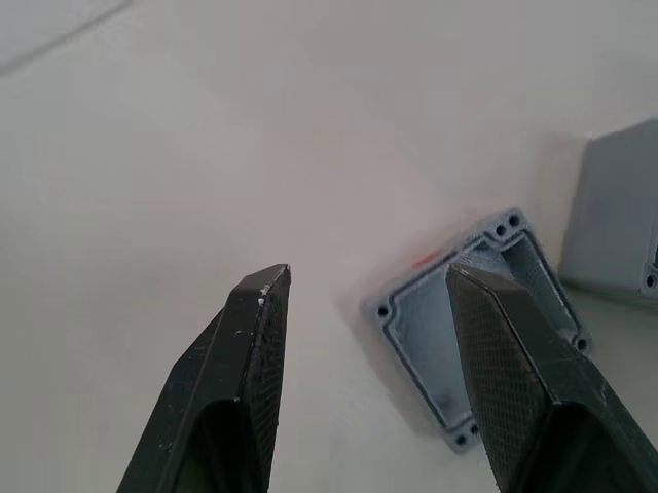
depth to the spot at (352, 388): 7 in
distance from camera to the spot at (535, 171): 7 in
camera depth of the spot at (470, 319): 3 in
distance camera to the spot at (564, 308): 7 in
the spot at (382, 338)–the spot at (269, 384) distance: 4 in
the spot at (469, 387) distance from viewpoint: 3 in
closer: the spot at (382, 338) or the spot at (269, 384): the spot at (269, 384)
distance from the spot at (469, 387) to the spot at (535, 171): 5 in
